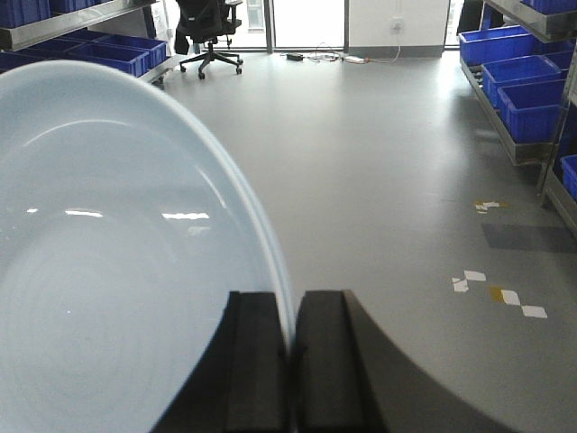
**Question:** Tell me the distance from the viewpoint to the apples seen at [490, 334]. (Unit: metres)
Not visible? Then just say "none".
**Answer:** none

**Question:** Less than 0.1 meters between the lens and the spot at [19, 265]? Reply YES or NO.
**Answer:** NO

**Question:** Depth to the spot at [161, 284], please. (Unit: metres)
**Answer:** About 0.15 meters

